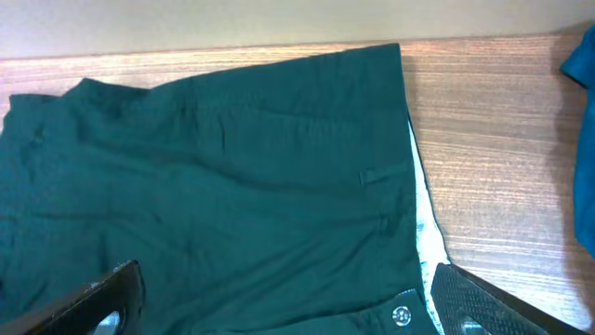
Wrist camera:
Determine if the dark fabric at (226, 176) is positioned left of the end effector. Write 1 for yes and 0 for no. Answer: 1
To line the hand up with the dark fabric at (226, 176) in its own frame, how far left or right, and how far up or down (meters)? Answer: left by 0.074 m and down by 0.071 m
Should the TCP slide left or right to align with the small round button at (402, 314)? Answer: right
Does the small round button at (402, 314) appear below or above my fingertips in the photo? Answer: below
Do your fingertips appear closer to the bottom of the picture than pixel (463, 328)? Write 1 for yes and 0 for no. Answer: 0
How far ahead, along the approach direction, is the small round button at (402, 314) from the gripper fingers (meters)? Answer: 0.107 m
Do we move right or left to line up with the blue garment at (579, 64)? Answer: right
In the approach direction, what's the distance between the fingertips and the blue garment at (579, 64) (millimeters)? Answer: 228 mm
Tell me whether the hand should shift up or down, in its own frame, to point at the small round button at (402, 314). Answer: down
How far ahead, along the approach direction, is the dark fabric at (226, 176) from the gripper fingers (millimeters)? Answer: 213 mm
